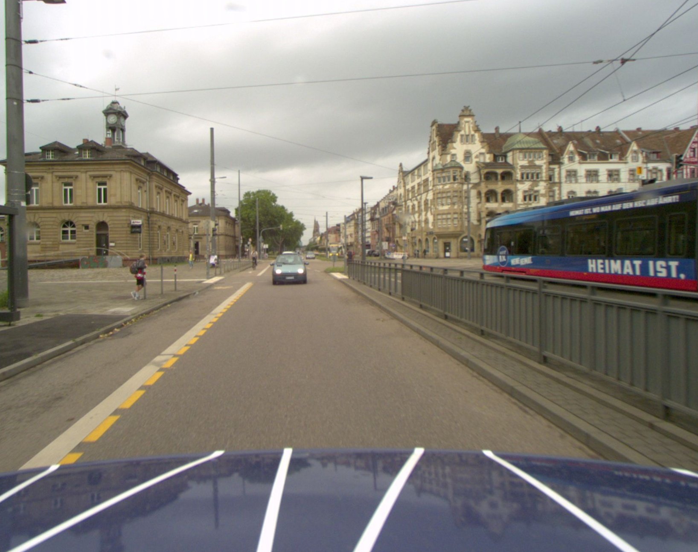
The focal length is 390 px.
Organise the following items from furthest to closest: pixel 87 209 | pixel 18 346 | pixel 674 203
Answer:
pixel 87 209, pixel 674 203, pixel 18 346

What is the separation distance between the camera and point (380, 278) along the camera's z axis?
1290 cm

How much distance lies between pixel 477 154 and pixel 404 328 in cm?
6688

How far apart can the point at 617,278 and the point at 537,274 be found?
4.22 meters

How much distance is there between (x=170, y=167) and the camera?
46398 mm

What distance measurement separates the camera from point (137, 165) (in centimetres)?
3466

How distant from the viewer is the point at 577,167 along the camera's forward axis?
7083 centimetres

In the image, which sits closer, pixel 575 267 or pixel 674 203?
pixel 674 203

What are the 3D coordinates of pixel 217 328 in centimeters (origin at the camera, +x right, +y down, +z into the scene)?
(-302, 118, 844)

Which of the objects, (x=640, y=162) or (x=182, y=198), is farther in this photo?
(x=640, y=162)

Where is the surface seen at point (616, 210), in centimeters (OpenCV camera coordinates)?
(857, -221, 1424)

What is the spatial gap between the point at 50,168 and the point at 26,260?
9.23m

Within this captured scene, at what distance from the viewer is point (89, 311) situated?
33.0 feet

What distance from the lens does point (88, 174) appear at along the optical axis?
33.2 m

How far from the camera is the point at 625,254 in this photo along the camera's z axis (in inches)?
551

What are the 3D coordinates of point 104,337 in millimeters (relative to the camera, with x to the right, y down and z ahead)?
(-5094, 1286, 7416)

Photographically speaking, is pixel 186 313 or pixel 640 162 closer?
pixel 186 313

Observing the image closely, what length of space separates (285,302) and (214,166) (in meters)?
27.6

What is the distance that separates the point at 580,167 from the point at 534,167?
29.6 ft

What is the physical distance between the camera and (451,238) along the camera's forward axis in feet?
226

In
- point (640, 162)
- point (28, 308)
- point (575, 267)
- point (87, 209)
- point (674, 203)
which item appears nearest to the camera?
point (28, 308)

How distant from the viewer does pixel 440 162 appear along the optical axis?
6930 cm

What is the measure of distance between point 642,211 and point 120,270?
32.4 meters
